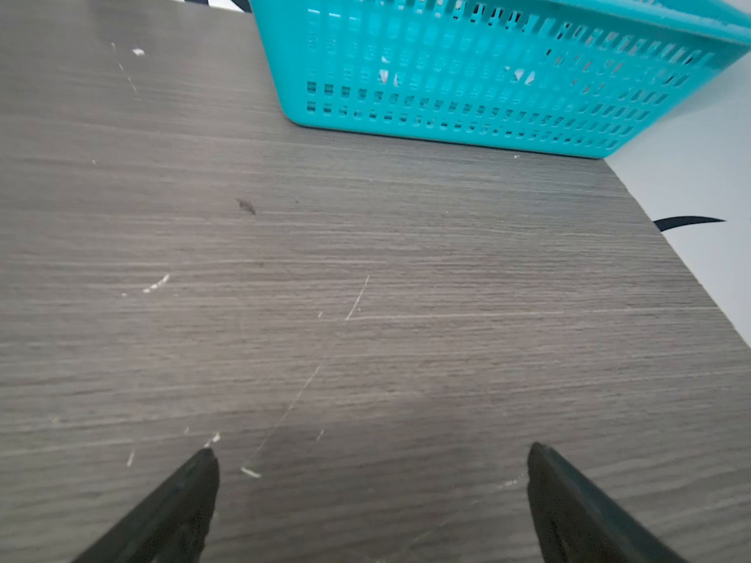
[request] Compute the distance along the gripper's forward axis from the finger tips to the basket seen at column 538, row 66. No need to be exact.
[reply] 18 cm
[request] How far must the end effector travel sideways and vertically to aim directly at the basket? No need to be exact.
[reply] right: 10 cm, up: 11 cm
